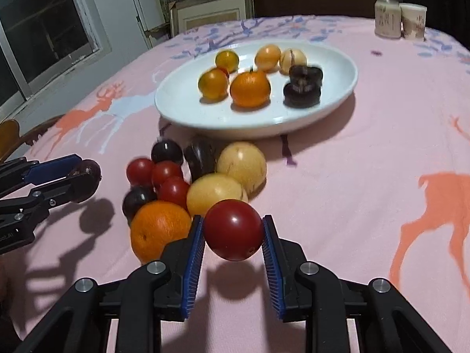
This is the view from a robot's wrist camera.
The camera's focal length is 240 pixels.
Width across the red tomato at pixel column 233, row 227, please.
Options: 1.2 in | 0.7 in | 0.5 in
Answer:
1.2 in
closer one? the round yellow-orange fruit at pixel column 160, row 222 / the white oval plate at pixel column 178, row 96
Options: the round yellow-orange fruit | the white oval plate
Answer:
the round yellow-orange fruit
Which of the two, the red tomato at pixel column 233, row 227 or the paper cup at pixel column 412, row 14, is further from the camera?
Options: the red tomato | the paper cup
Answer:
the paper cup
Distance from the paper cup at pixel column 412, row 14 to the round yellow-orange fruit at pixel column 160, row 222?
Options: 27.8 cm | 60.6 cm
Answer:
60.6 cm
